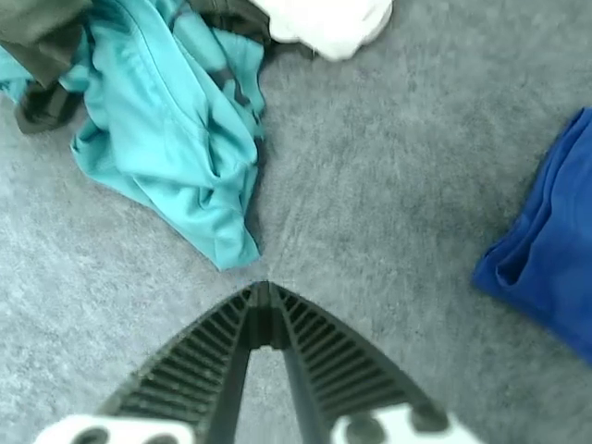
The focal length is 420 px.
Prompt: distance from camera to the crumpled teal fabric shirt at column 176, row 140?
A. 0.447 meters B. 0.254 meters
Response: B

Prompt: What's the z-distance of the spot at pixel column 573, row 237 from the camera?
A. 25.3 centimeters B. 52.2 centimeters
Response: A

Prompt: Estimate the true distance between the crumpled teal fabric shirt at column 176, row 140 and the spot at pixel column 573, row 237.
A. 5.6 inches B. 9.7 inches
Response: B

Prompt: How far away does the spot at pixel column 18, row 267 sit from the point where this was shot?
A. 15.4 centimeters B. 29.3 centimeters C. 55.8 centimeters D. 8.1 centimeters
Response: B

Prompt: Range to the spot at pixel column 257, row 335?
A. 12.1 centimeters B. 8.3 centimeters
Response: A

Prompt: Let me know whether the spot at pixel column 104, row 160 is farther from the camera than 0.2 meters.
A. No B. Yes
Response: B

